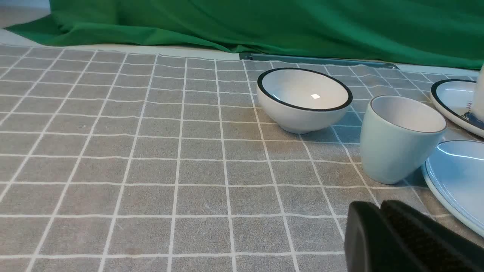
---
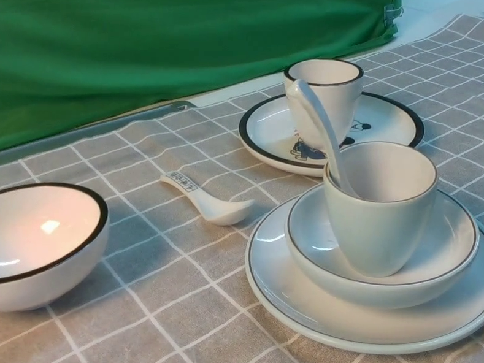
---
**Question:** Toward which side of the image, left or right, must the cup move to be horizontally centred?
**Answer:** Left.

